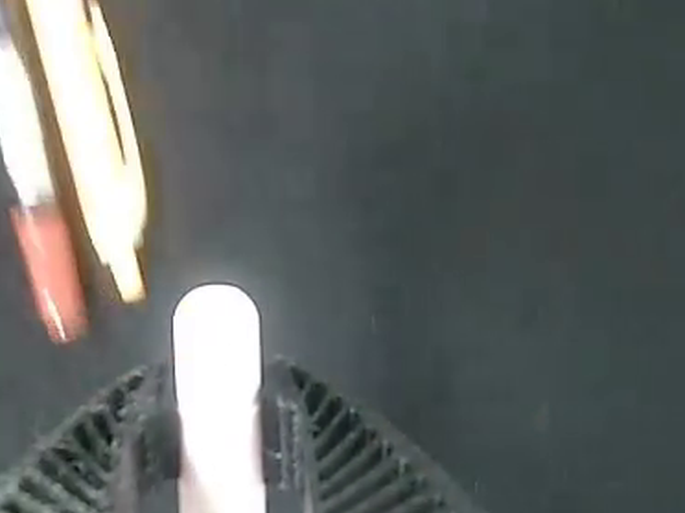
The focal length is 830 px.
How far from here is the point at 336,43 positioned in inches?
7.29

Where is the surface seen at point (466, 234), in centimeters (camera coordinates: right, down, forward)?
(2.9, -0.5, 19.7)

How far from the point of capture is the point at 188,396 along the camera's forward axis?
0.413ft

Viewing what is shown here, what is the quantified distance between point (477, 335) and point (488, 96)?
5.5cm

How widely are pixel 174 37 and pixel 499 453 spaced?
12.4 cm

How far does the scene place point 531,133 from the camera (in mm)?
196

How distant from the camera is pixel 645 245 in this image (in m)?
0.205

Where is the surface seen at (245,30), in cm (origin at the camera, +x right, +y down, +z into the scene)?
(-2.1, -4.9, 18.1)

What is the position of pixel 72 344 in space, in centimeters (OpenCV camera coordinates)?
(-6.0, 2.0, 18.3)

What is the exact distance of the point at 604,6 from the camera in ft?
0.638

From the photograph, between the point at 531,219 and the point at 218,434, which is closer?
the point at 218,434

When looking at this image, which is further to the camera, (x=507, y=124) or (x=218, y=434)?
(x=507, y=124)

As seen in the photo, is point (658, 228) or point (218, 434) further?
point (658, 228)

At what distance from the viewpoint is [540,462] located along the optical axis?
20.8 cm

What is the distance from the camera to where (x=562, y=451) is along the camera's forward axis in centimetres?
20.9

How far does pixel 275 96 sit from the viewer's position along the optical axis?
0.604 ft

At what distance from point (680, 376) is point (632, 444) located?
0.020 m

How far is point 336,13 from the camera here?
184mm

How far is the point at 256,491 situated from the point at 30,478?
0.041 meters

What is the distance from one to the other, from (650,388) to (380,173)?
0.086 meters

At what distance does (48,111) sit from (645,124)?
0.134 metres
